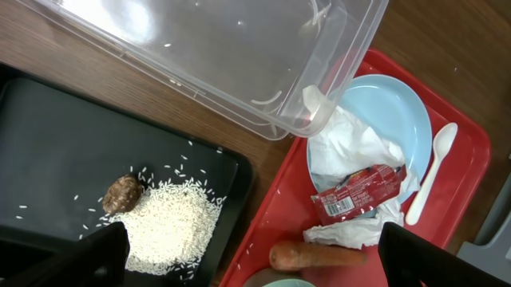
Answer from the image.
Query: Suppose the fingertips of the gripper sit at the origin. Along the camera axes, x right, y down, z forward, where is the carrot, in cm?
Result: (4.6, 9.9, 21.2)
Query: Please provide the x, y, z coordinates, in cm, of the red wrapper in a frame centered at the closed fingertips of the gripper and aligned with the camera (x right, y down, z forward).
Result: (13.7, 1.7, 21.2)
